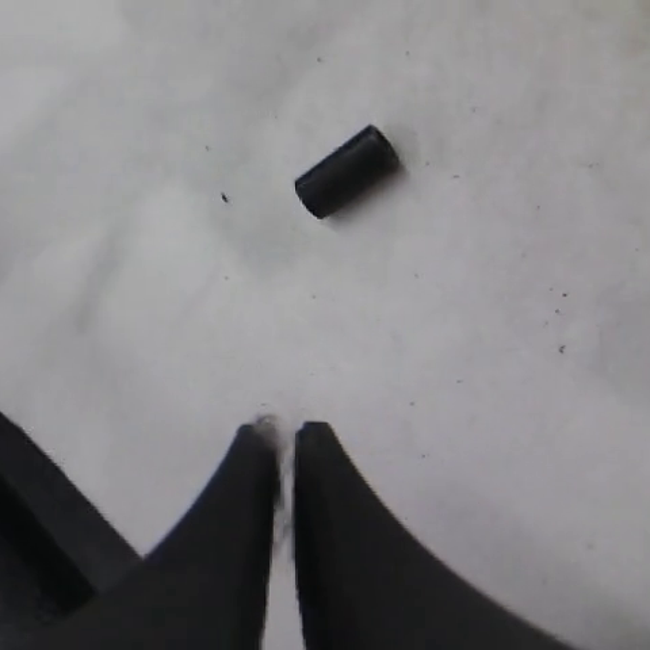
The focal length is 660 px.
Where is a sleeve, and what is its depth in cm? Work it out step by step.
Pixel: (348, 171)
Edge pixels: (304, 207), (390, 143)
Size in pixels = sqrt((390 - 304)^2 + (207 - 143)^2) = 107 px
Actual size ≈ 3.4 cm
Distance = focal length * actual size / size in pixels = 660 * 3.4 / 107 = 21.0 cm
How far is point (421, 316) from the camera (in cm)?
21.3
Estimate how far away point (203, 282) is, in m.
0.255
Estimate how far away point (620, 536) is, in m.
0.186
